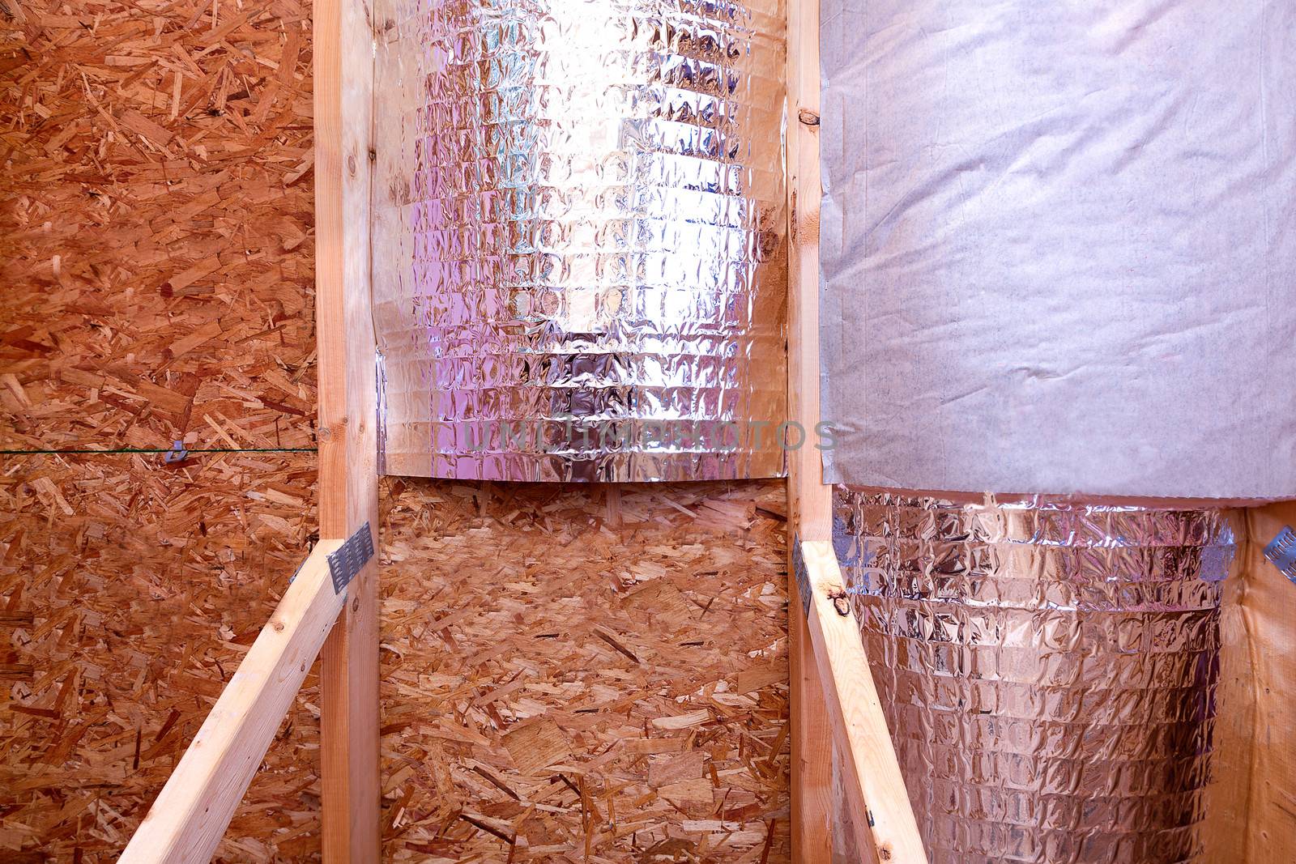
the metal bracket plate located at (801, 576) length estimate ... 9 cm.
